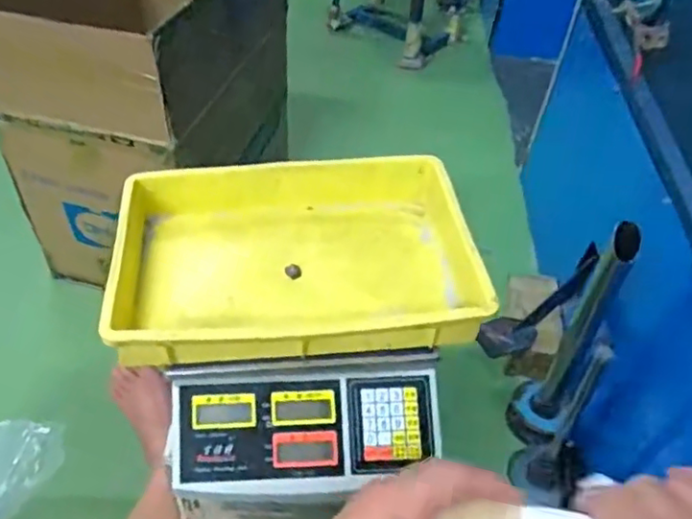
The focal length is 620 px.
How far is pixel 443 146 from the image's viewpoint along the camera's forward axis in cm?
219.0

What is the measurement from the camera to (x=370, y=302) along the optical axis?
2.159 feet

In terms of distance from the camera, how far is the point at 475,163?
2167mm

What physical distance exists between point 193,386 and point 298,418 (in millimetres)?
106

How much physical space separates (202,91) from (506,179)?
132.4 cm

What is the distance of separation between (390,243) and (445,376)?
0.533 m

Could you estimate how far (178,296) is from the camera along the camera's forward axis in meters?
0.631

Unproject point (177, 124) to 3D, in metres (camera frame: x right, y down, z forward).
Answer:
(-0.268, -0.215, 0.968)

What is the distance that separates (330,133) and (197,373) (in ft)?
5.839

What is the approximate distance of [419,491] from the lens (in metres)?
0.347

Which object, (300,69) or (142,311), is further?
(300,69)

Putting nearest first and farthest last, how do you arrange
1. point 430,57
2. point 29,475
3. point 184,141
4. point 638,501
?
point 638,501 → point 29,475 → point 184,141 → point 430,57

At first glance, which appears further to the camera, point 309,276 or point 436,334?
point 309,276

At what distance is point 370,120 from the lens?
2.242 metres

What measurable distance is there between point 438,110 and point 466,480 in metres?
1.927

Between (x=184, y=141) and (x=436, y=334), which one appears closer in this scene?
(x=436, y=334)

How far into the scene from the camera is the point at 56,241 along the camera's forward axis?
124.1 cm

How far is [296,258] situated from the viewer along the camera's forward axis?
2.259ft

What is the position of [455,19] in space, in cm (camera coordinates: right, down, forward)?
(35.2, -77.9, 206.0)

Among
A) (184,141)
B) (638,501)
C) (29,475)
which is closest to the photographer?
(638,501)

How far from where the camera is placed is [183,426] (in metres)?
0.592

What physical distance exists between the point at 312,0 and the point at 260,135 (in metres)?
1.012

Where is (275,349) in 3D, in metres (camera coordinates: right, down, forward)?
(-0.066, 0.084, 0.578)
